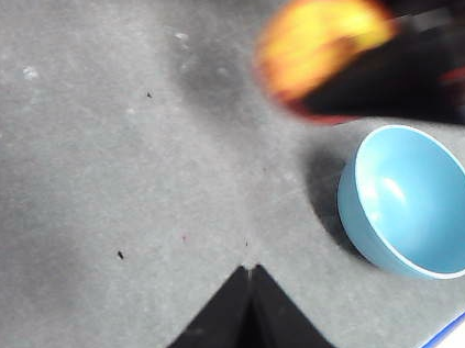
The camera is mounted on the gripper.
### How big is the sideways gap from the hand to the apple at (325, 48), and which way?
34 mm to the right

### Say how far the tool tip is from the bowl at (413, 202).
333 mm

### Tell me whether the apple at (325, 48) is above or below the gripper axis in the wrist view, and how far.
38 mm up

### Advance the TCP 63 mm along its approach direction: would it remain short of the apple at (325, 48)?
yes

